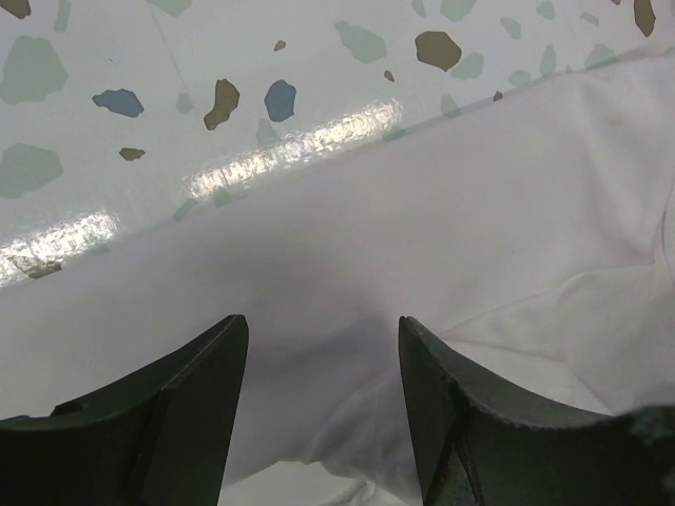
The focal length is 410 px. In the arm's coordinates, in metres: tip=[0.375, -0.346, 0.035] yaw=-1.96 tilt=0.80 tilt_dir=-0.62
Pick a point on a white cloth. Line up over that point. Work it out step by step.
White cloth: at (504, 226)
Going straight down, the gripper lands at: (311, 312)
Offset right in the picture ≈ 0.090 m
Offset up in the picture ≈ 0.036 m
Picture right, in the arm's axes = (cos(yaw), sin(yaw)) = (cos(-1.96), sin(-1.96)) = (-0.379, -0.925)
Picture up, in the arm's axes = (-sin(yaw), cos(yaw)) = (0.925, -0.379)
Move = offset right * picture right + offset up * picture up = 0.090 * (-0.379, -0.925) + 0.036 * (0.925, -0.379) = (-0.001, -0.097) m
New position = tip + move = (0.375, -0.346) + (-0.001, -0.097) = (0.374, -0.443) m
Distance to move = sqrt((-0.001)^2 + (-0.097)^2) = 0.097 m
Lined up before moving (within 0.02 m)? 0.097 >= 0.02, so no
